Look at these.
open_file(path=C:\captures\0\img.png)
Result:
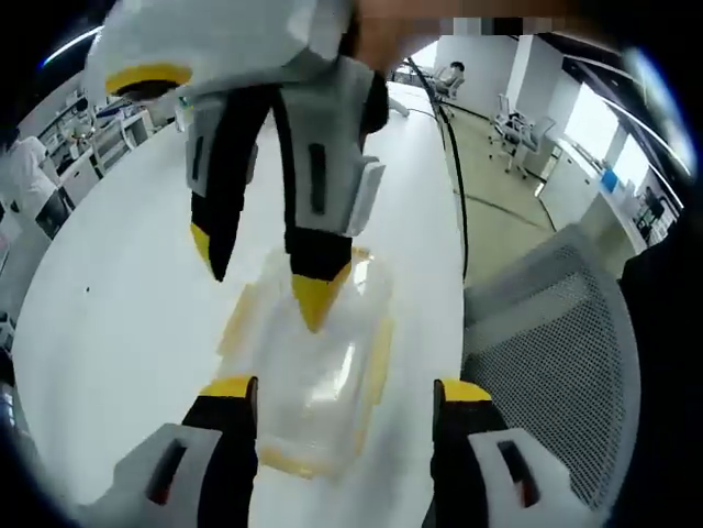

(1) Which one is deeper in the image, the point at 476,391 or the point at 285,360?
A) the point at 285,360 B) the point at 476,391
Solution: A)
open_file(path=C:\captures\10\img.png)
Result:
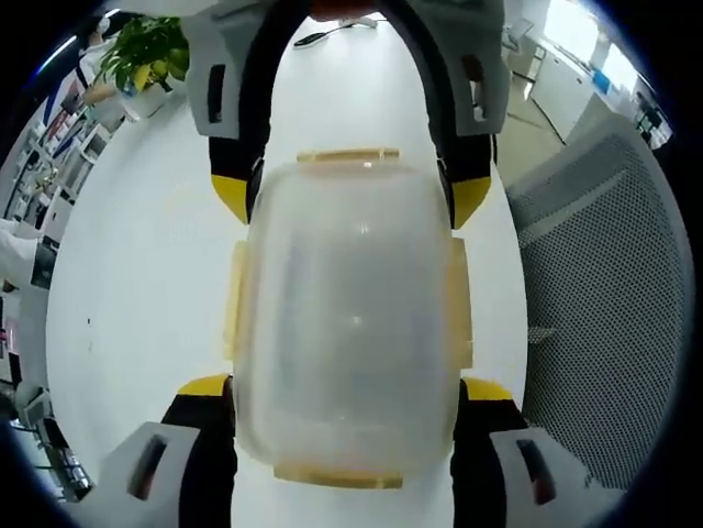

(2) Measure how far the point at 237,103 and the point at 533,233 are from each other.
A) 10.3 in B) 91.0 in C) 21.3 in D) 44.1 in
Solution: A)
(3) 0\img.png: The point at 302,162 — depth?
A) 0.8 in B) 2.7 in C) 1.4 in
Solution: B)
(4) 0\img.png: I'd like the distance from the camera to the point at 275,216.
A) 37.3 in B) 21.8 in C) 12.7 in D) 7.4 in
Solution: C)
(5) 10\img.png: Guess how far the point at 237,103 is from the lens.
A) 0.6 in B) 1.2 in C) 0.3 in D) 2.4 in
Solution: D)
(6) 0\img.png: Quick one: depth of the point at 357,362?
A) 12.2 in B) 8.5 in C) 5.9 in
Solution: B)
